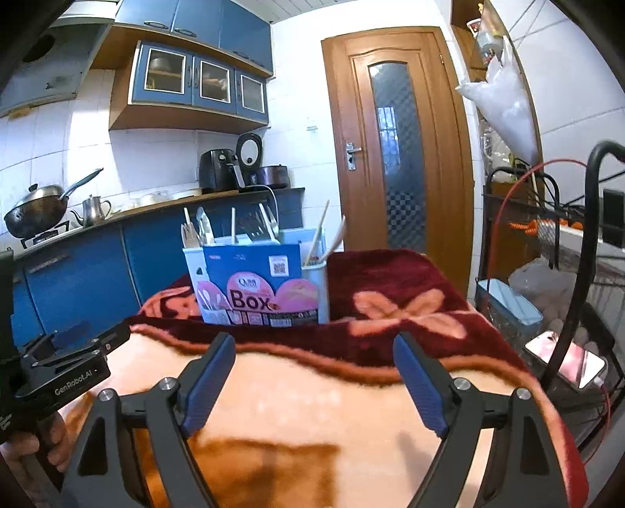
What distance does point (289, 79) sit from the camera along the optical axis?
1334 millimetres

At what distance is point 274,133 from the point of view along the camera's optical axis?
153.7cm

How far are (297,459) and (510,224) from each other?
48.6 centimetres

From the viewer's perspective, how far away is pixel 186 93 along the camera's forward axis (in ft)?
2.775

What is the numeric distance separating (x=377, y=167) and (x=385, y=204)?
0.237 meters

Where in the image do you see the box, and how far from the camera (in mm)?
(259,281), 268 mm

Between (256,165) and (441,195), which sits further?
(256,165)

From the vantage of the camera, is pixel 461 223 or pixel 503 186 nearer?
pixel 503 186

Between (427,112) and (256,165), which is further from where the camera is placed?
(256,165)

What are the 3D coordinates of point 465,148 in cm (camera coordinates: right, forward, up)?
(89.6, 106.6, 72.7)

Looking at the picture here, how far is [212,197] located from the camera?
0.907 metres

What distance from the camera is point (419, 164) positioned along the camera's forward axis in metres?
1.232

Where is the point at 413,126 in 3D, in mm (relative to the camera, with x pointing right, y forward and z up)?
(603, 1154, 873)

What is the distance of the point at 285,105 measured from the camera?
142.3 cm

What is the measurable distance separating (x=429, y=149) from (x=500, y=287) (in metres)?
1.105

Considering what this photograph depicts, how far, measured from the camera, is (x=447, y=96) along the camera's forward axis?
982mm

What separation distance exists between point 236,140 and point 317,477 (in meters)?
1.987

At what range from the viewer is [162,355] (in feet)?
0.783
